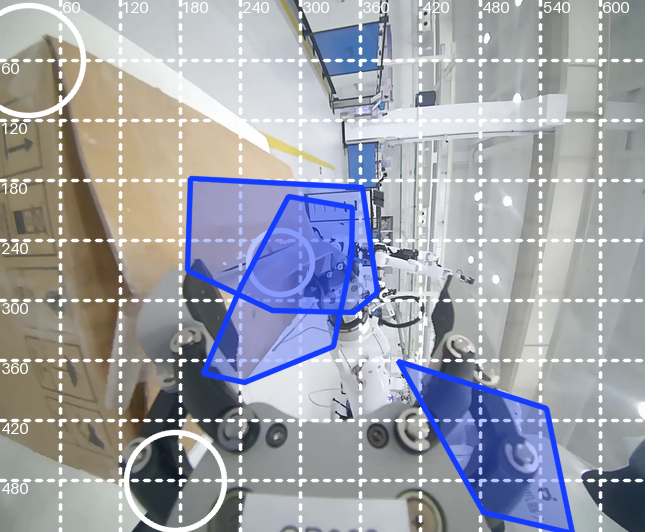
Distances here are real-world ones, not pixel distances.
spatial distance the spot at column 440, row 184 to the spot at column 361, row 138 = 2.69 m.
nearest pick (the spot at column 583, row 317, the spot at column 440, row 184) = The spot at column 583, row 317.
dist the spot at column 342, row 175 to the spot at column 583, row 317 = 6.33 m.
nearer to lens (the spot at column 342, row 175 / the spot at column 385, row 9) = The spot at column 385, row 9.
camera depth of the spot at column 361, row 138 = 6.12 m.
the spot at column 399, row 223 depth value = 7.64 m.
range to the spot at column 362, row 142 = 6.32 m.
